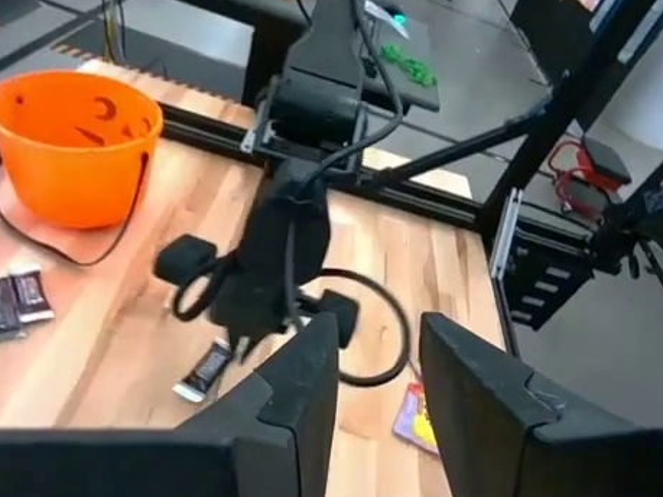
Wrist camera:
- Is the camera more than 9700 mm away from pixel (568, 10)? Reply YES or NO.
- NO
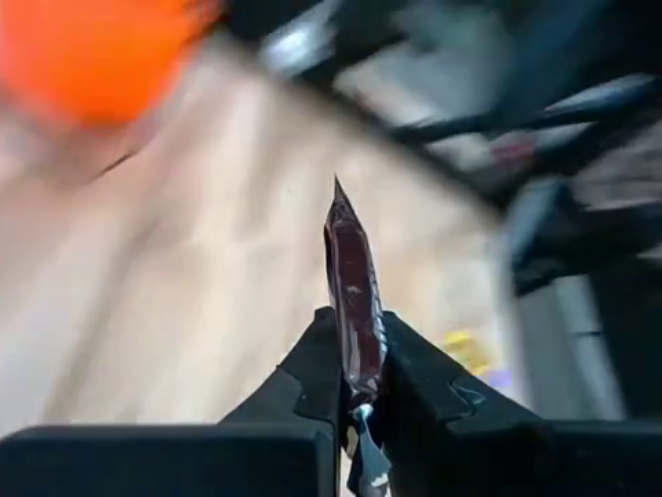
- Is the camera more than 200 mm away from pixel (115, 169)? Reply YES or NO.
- YES
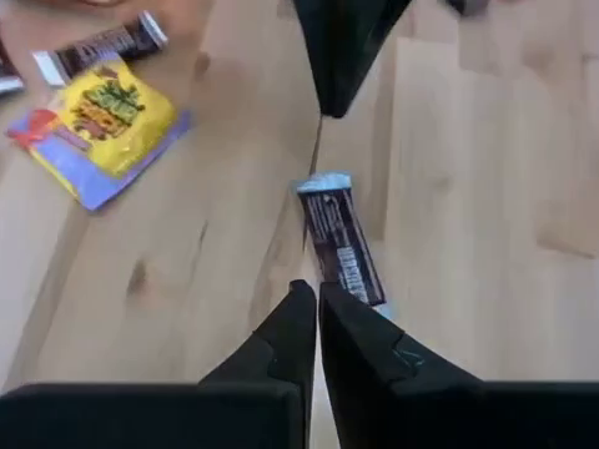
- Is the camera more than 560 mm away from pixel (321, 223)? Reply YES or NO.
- NO
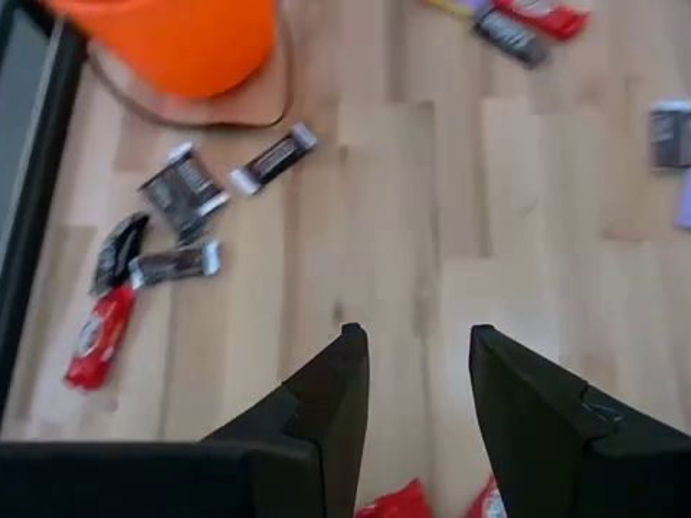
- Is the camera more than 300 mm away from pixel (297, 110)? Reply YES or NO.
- YES
